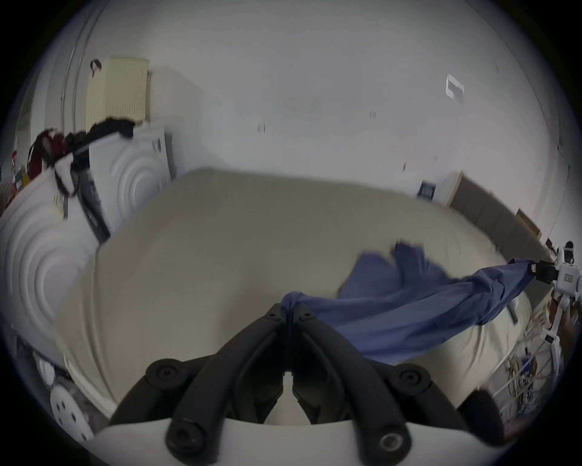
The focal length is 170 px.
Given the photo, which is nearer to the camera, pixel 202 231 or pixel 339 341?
pixel 339 341

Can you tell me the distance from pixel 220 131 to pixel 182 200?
56.6 cm

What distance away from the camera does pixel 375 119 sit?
2.676ft

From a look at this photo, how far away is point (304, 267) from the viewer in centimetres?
41.2

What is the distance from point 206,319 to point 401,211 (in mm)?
920

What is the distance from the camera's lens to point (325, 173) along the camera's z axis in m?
1.040

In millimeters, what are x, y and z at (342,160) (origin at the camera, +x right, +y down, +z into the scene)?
(318, -458, 988)

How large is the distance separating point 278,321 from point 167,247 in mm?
463

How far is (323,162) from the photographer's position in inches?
39.33

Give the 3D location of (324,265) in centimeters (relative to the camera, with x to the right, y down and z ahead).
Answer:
(8.4, 8.0, 42.2)

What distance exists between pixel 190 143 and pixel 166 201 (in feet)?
1.900

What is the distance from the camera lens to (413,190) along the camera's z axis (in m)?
1.091

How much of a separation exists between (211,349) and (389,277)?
43.7 centimetres

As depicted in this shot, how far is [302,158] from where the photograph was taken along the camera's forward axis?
0.988m

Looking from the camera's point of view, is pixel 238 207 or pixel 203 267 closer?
pixel 203 267

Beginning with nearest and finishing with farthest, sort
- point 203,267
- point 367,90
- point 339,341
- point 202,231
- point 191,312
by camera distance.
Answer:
point 339,341 < point 191,312 < point 203,267 < point 202,231 < point 367,90

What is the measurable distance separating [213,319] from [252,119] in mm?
1004

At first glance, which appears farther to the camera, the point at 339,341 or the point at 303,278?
the point at 303,278

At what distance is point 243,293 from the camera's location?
33.5 centimetres

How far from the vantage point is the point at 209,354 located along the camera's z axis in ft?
0.742

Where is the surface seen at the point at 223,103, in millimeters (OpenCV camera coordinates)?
(-398, -766, 769)

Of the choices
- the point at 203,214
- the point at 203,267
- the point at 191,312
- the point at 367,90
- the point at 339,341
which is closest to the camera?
the point at 339,341

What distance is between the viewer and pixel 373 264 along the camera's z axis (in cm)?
42.8
